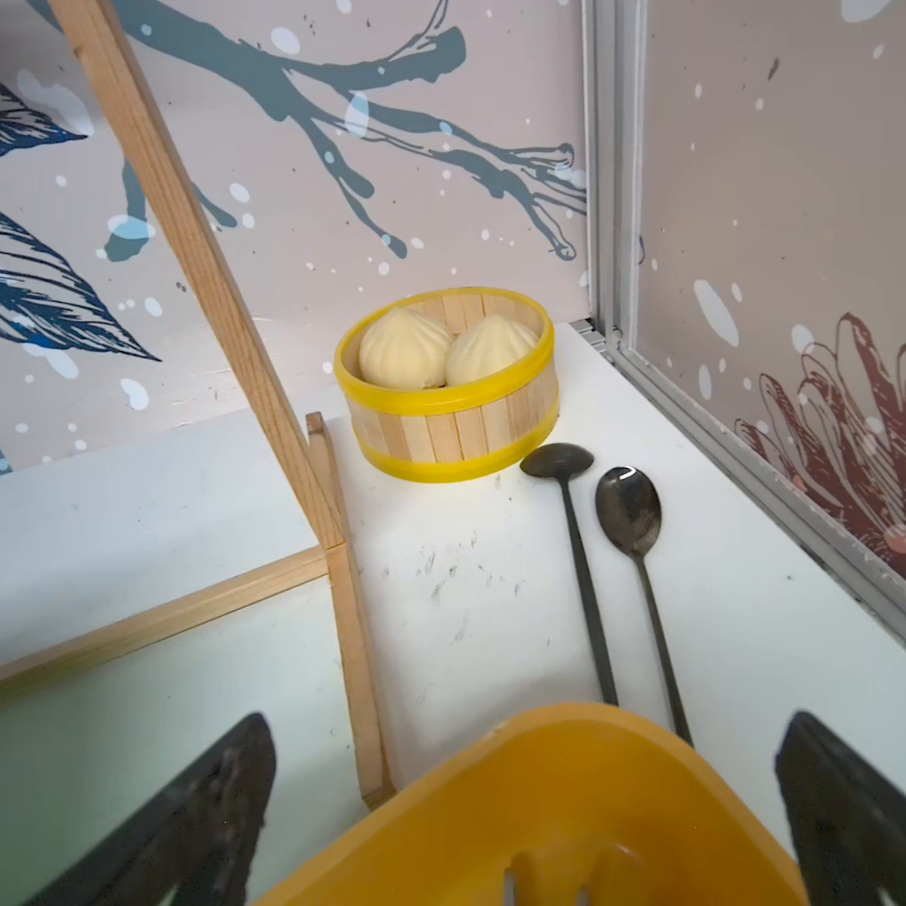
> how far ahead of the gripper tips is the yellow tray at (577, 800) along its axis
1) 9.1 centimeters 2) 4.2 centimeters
2
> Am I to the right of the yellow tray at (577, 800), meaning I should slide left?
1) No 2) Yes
1
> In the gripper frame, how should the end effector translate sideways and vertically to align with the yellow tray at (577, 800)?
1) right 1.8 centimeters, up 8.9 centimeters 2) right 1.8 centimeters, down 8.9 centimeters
2
